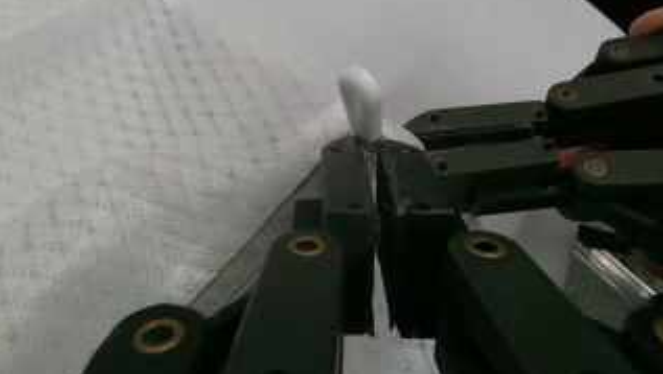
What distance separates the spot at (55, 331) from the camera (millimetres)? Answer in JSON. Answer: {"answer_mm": 108}
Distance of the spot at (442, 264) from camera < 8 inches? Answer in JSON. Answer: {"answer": true}
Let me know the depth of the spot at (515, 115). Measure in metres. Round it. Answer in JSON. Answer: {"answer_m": 0.14}
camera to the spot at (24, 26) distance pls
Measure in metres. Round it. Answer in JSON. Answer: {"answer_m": 0.14}
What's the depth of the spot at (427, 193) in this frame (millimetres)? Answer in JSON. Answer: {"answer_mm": 84}
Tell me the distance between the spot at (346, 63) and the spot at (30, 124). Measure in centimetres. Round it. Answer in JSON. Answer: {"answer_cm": 12}
